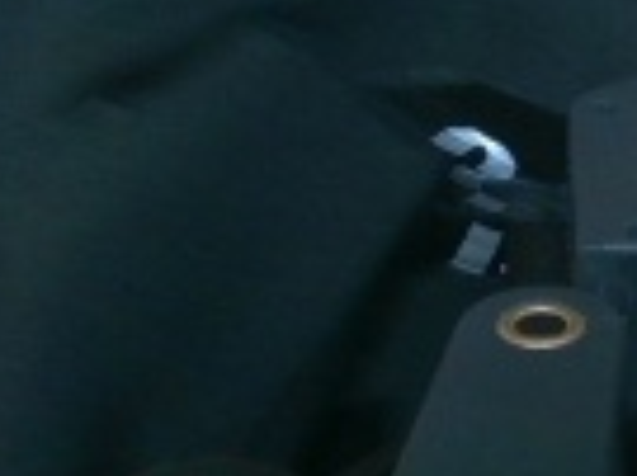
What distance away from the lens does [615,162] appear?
0.304ft

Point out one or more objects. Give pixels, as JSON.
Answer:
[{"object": "black glove", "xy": [247, 162]}]

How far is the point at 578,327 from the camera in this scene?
0.248 ft

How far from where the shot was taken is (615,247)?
80mm

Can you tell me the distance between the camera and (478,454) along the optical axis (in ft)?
0.21

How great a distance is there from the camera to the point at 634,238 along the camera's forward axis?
0.269 ft

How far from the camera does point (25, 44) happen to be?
0.13 m

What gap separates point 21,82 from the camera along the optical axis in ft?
0.42
